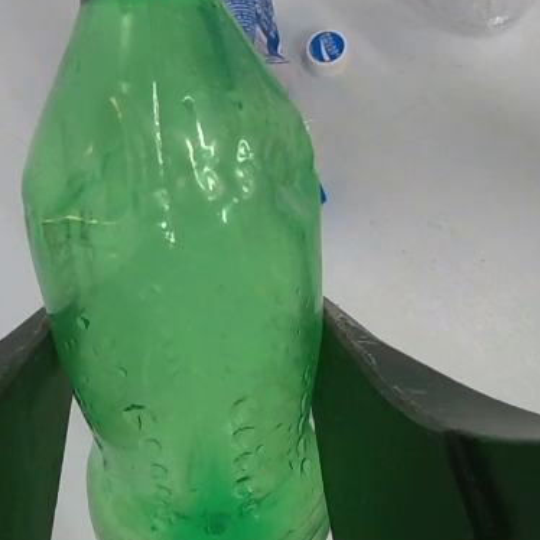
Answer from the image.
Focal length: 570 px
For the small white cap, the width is 3 centimetres.
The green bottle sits 10 centimetres from the camera.
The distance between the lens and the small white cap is 40 centimetres.
